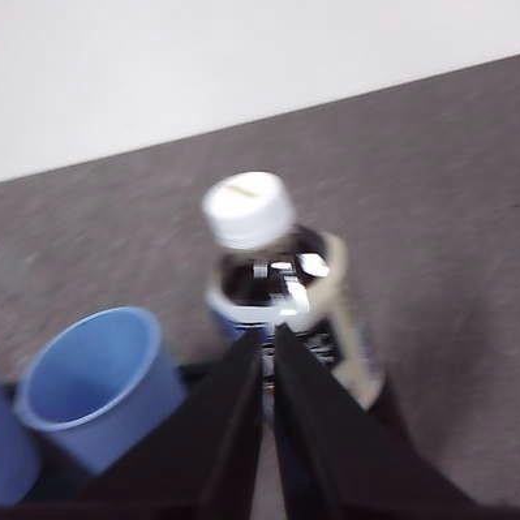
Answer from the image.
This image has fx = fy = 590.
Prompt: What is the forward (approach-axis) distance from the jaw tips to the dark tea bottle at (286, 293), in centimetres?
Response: 9.5 cm.

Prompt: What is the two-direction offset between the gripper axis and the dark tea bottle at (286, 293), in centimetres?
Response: 0.8 cm right; 4.2 cm down.

